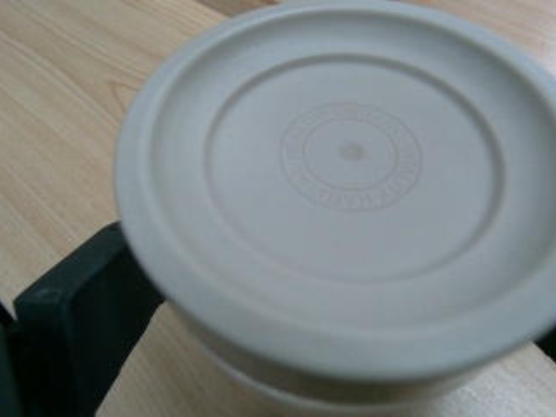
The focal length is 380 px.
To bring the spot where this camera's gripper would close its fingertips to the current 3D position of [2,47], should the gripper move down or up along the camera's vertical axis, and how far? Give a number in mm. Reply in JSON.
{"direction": "up", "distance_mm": 103}

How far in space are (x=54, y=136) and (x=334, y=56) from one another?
161mm

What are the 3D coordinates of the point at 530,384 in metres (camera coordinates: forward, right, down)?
(0.117, 0.082, 0.057)

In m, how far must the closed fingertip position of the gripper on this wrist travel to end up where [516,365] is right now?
0.080

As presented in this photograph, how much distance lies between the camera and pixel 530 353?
0.122 m

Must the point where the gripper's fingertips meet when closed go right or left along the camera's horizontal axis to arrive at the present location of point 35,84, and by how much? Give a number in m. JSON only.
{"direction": "left", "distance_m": 0.146}

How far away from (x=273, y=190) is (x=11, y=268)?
136mm

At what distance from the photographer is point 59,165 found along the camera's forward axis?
178 millimetres

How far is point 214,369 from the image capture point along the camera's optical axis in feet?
0.414

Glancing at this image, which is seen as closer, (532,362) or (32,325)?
(32,325)

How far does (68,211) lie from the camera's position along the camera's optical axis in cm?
16.4

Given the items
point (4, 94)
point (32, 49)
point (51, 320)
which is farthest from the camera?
point (32, 49)

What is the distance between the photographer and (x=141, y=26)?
0.236 metres

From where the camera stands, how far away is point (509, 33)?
21.4 cm

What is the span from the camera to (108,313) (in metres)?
0.071

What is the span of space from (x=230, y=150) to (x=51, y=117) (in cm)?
16.8

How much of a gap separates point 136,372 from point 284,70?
0.108m

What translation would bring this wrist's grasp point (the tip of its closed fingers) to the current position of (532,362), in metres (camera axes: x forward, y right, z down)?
(0.009, 0.071, 0.045)

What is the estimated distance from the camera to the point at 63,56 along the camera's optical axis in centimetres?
22.4

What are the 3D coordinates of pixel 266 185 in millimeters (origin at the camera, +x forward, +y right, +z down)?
(66, -2, -4)

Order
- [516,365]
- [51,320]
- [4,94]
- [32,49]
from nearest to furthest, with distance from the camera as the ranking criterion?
[51,320]
[516,365]
[4,94]
[32,49]

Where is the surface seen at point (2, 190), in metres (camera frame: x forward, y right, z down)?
(0.172, -0.122, -0.008)

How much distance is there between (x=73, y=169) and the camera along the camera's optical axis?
0.176 m

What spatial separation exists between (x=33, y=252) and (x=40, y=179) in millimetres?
38

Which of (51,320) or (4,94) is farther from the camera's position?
(4,94)

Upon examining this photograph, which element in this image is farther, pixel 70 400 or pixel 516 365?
pixel 516 365
